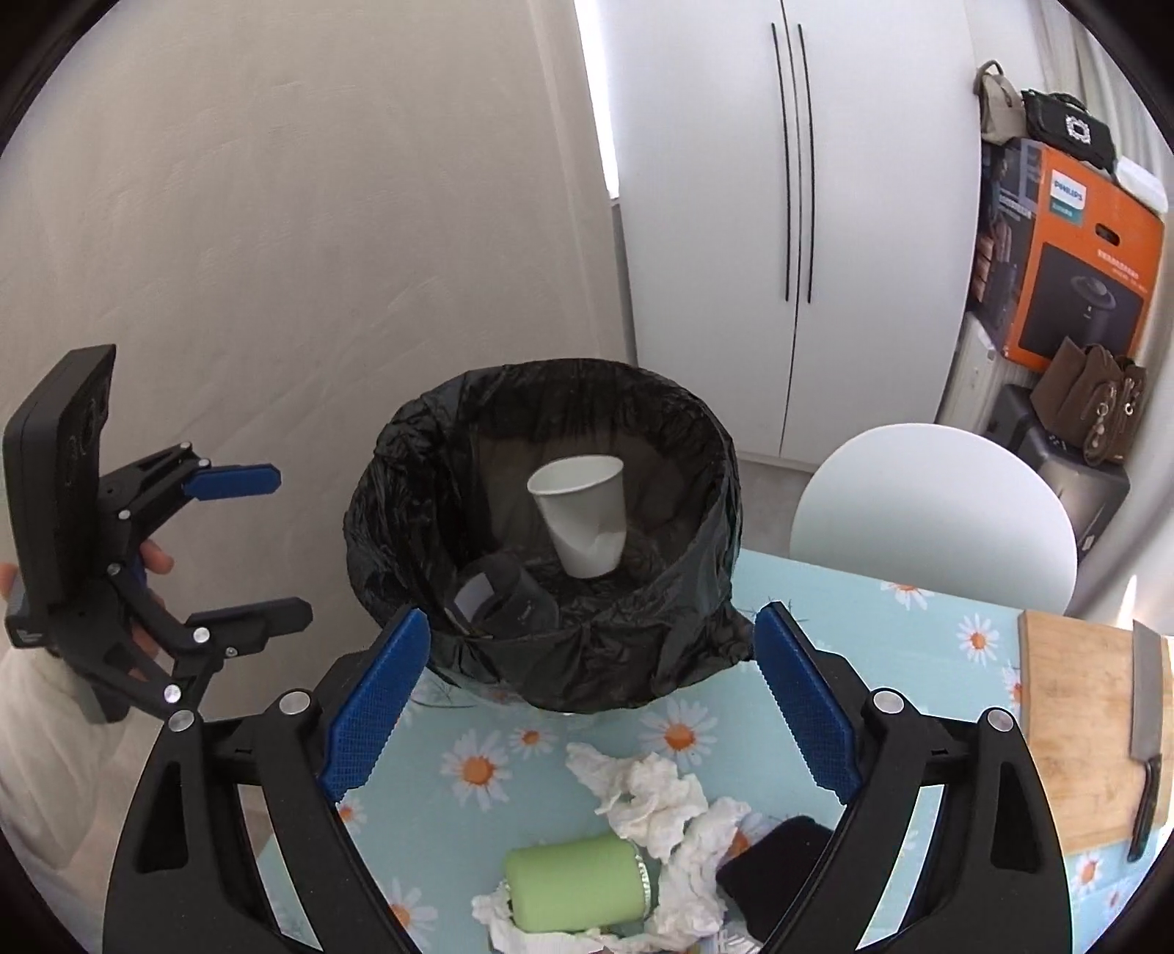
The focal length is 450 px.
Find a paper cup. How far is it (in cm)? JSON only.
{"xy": [584, 518], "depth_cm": 36.5}
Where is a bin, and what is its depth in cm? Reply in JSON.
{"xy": [514, 654], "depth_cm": 19.2}
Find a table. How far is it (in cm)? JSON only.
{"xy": [918, 639], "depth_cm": 30.8}
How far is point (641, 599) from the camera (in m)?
0.185
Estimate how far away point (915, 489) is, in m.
0.402
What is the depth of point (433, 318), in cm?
61.8
